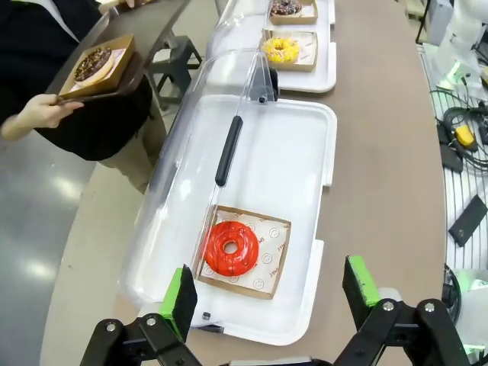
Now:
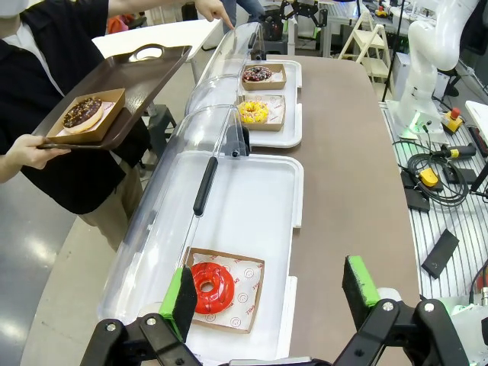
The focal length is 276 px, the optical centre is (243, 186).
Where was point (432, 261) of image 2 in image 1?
[459, 228]
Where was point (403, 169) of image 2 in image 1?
[439, 122]
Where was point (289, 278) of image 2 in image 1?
[315, 242]
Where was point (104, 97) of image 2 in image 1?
[113, 46]
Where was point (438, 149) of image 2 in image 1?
[476, 106]
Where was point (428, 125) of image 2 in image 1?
[466, 77]
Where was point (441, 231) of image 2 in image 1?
[471, 196]
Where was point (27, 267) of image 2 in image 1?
[52, 210]
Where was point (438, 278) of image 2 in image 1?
[462, 247]
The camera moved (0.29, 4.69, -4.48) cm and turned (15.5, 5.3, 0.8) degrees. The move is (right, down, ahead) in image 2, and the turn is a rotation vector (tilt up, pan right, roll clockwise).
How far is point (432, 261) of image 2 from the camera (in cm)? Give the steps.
Same point in image 1: (459, 228)
Lens distortion: too large to triangulate
Estimated depth ≈ 57.9 cm
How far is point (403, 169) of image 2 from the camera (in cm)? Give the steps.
Same point in image 1: (439, 122)
Lens distortion: too large to triangulate
Estimated depth ≈ 77.6 cm
